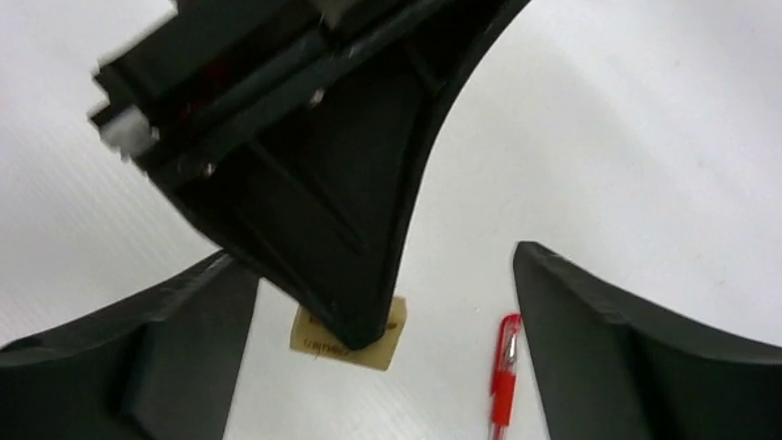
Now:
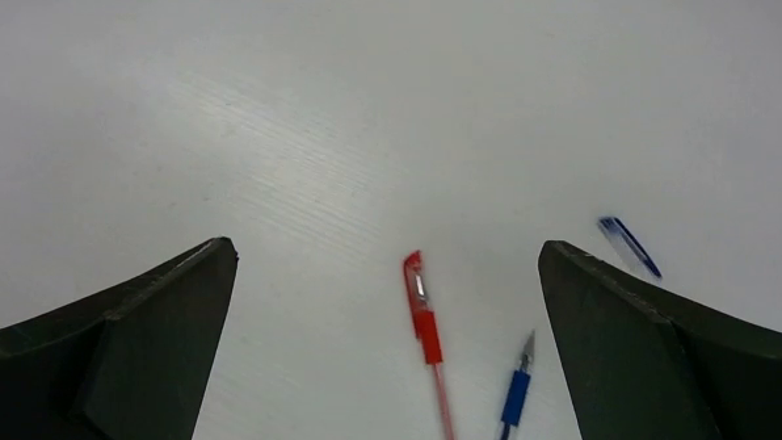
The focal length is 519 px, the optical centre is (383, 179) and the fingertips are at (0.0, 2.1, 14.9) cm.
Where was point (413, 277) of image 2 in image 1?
[509, 338]
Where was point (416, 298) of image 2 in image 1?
[503, 359]
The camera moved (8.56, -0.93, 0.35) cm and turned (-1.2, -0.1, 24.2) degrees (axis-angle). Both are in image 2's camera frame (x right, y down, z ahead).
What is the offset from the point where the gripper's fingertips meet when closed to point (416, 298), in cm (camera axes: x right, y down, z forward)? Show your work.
Match in image 1: (503, 359)
Lens distortion: small
With the camera's turn undone = (503, 359) rotated by (1.2, 0.1, -24.2) degrees = (564, 283)
Disparity in x = 564 - 416 = 148 px
Pixels from centre = 564 - 383 = 181 px
Depth = (focal length × move right - pixels from centre × move ahead) / disparity = (519 × 8.56 - 181 × 0.35) / 148 = (4442.64 - 63.35) / 148 = 4379.29 / 148 = 29.6 cm
Right of the camera = (x - centre x) × depth / focal length = (416 - 383) × 29.6 / 519 = 1.9 cm
Down from the camera = (y - centre y) × depth / focal length = (298 - 179) × 29.6 / 519 = 6.8 cm
From the fingertips = (right, down, depth) - fingertips = (1.9, 6.8, 29.6) - (0.0, 2.1, 14.9) = (1.9, 4.7, 14.7) cm
Between the fingers? no
